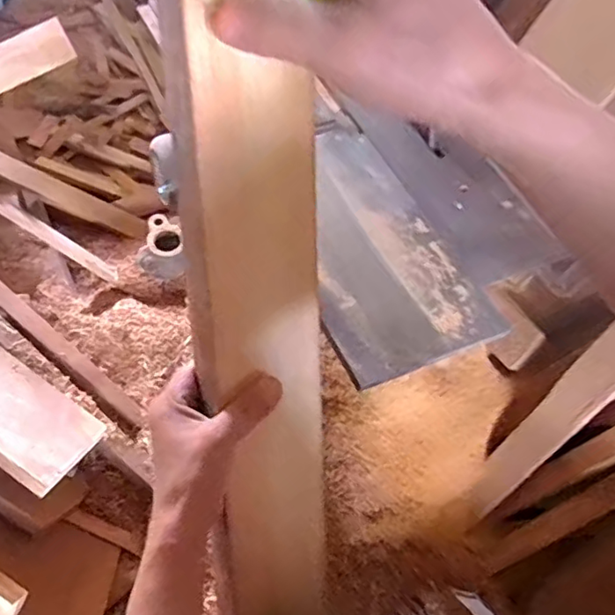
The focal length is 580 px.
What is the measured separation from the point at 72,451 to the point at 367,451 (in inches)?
24.46

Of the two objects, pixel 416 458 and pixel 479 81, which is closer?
pixel 479 81

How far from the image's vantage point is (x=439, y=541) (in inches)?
51.50

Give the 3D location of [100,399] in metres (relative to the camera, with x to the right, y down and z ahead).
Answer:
(-0.483, 0.215, 1.274)

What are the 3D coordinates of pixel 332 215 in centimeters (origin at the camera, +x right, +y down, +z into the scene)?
(3.2, -14.5, 98.9)

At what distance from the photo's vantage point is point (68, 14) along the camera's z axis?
2.342 m

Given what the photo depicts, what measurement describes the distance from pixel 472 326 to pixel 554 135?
671 mm

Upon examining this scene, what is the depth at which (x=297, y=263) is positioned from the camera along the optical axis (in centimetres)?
42.4

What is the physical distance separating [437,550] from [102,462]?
30.92 inches

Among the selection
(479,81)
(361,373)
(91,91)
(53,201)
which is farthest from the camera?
(91,91)

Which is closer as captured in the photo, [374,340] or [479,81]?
[479,81]

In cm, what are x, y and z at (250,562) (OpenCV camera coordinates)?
(-5.0, 22.2, 47.9)

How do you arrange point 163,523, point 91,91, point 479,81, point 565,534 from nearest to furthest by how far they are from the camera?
point 479,81 < point 163,523 < point 565,534 < point 91,91

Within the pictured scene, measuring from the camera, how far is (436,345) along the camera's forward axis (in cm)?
92.5

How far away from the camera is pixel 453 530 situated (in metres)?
1.305

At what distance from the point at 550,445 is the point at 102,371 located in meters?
0.967

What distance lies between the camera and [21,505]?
109.3 centimetres

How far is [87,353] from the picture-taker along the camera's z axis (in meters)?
1.292

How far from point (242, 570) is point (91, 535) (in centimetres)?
86.0

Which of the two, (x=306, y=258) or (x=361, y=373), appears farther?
(x=361, y=373)

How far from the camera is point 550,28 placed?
1.696 metres

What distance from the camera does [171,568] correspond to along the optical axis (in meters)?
0.382

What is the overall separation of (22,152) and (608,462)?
72.89 inches
